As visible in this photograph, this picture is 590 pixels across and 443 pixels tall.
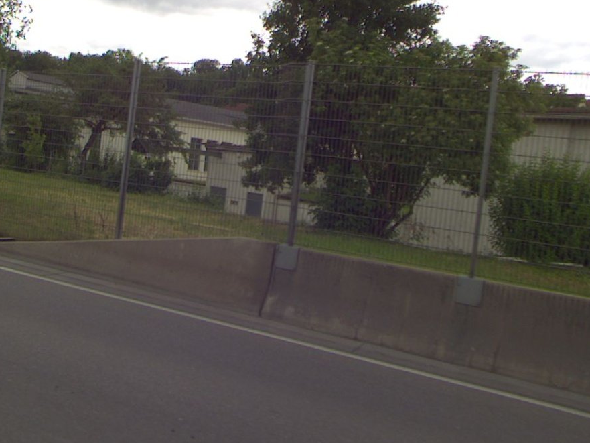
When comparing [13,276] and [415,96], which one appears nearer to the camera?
[13,276]

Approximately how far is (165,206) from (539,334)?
12.4 m

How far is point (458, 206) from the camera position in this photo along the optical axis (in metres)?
25.3

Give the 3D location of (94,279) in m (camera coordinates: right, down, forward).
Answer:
(-2.58, 0.73, 8.26)

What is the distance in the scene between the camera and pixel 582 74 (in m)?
6.66

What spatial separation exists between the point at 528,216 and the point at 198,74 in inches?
309

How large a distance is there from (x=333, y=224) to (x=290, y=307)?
26.8ft

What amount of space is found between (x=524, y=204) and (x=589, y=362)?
744 centimetres

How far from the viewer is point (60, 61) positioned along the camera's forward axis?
79.0 ft

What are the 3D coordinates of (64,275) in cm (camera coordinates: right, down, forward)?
(-299, 67, 830)

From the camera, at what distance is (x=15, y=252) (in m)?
8.89

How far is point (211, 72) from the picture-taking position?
8341 mm

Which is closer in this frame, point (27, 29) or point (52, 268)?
point (52, 268)

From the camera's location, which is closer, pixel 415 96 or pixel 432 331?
pixel 432 331

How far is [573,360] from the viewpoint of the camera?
661 cm

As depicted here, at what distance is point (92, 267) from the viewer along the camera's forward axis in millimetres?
8468

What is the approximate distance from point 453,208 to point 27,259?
62.8ft

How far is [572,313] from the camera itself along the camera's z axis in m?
6.72

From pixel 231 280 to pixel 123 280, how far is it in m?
1.47

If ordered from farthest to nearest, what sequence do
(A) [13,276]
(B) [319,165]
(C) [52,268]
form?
1. (B) [319,165]
2. (C) [52,268]
3. (A) [13,276]

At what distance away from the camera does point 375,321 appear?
7.24 meters

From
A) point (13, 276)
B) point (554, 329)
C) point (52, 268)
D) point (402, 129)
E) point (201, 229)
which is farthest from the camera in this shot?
point (402, 129)

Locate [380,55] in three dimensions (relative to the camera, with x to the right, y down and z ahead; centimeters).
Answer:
(185, -352, 1480)
